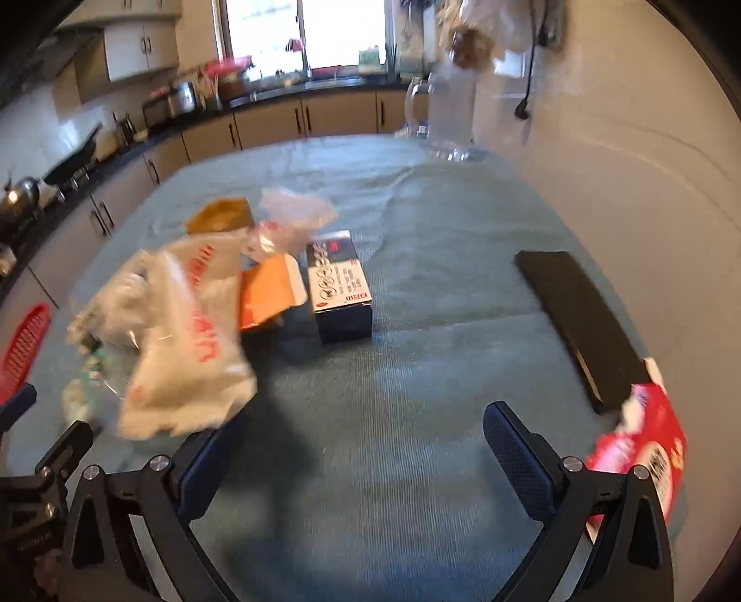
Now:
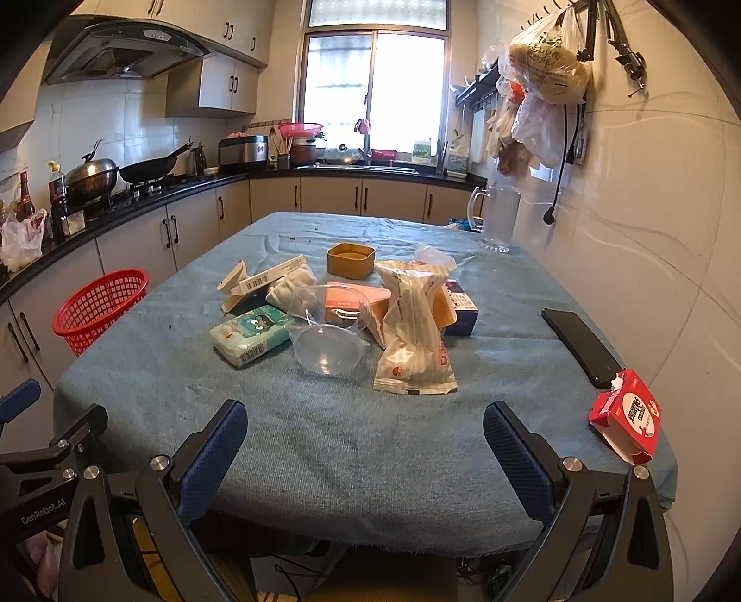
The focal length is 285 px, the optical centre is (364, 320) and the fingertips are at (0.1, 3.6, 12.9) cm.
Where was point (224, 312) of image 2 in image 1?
[84, 353]
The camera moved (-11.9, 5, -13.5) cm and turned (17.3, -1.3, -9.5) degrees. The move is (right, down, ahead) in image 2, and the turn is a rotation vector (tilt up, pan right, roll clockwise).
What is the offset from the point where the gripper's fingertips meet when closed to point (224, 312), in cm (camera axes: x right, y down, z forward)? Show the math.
In image 1: (84, 353)
Lens distortion: too large to triangulate
Depth by eye ~ 31.1 cm
Right of the camera ~ -16.7 cm
Down from the camera ~ -1.0 cm
From the fingertips = (right, down, depth) - fingertips = (-16.7, -1.0, 31.1) - (0.1, 3.6, 12.9) = (-16.8, -4.6, 18.2) cm
Would closing now pinch that exact spot? no
